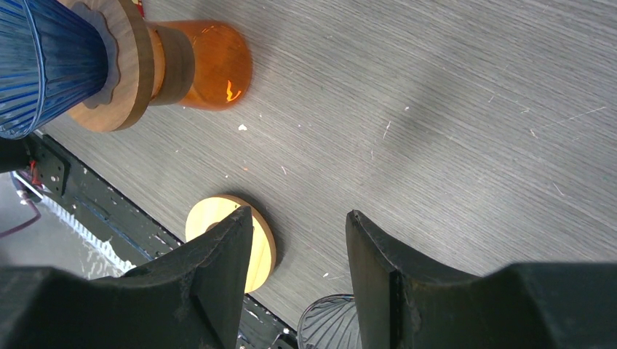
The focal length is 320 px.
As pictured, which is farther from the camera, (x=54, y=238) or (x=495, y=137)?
(x=54, y=238)

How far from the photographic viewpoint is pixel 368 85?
278mm

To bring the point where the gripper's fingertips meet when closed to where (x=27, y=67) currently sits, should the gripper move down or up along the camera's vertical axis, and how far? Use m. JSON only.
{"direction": "up", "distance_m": 0.071}

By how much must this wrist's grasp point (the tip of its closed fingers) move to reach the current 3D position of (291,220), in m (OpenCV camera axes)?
(-0.012, 0.028, 0.198)

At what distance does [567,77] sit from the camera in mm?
221

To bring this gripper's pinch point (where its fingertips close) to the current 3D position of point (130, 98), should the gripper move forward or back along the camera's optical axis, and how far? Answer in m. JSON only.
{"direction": "forward", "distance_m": 0.052}

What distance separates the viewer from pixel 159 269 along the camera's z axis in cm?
7.7

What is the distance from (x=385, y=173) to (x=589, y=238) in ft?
0.53

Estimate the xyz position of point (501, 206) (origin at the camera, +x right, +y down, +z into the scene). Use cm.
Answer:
(16.4, 2.3, 25.9)

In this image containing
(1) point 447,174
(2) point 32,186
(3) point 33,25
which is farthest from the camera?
(2) point 32,186

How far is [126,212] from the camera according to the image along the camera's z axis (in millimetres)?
462

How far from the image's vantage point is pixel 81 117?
226 mm

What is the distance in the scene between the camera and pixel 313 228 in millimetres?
338

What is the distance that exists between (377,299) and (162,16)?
38.2cm

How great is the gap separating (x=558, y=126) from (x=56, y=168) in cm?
63.7

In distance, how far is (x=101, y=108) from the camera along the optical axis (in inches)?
8.43

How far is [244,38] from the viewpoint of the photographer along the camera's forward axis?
31.4cm

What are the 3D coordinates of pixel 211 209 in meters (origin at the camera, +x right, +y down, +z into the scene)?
(-0.106, 0.036, 0.358)

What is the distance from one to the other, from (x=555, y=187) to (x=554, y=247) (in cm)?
5.0

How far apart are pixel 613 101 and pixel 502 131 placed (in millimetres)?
67

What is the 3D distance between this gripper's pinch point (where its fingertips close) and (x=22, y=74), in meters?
0.15

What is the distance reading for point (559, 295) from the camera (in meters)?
0.03

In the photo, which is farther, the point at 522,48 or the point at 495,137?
the point at 495,137

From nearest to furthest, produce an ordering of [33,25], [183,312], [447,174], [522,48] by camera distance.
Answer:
1. [183,312]
2. [33,25]
3. [522,48]
4. [447,174]

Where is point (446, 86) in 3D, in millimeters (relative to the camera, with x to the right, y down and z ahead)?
(115, -74, 254)

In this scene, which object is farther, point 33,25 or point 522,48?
point 522,48

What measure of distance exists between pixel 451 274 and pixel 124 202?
487 mm
